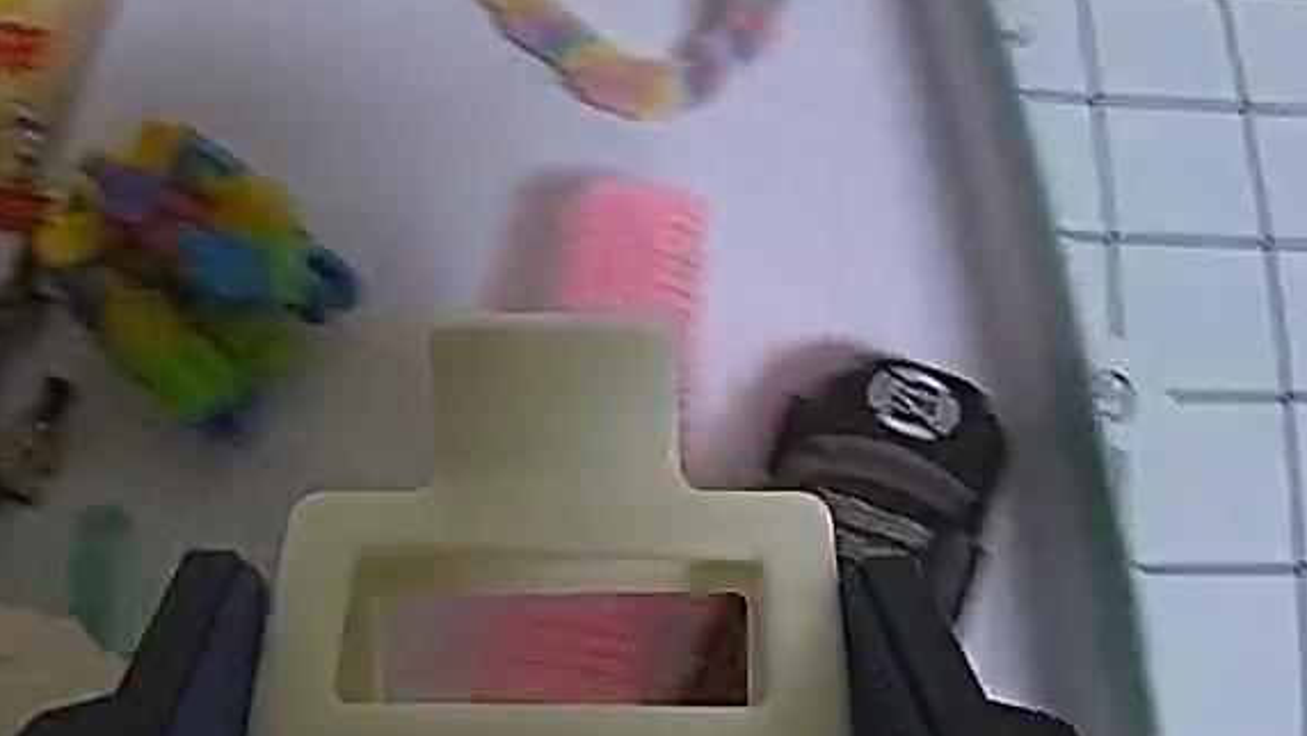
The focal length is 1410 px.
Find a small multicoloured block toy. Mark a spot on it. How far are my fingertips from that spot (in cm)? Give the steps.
Where the fingertips would meet: at (542, 603), depth ≈ 12.9 cm
Small multicoloured block toy: at (195, 268), depth ≈ 19.9 cm
Ahead = object depth - fingertip depth = 19.9 - 12.9 = 7.0 cm
Right of the fingertips ≈ -5.0 cm
Down from the fingertips ≈ -2.9 cm
Total distance = sqrt(ahead^2 + right^2 + down^2) = sqrt(7.0^2 + (-5.0)^2 + (-2.9)^2) = 9.1 cm
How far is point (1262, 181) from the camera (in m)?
0.226
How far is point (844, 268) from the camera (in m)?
0.226
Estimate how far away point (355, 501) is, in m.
0.126
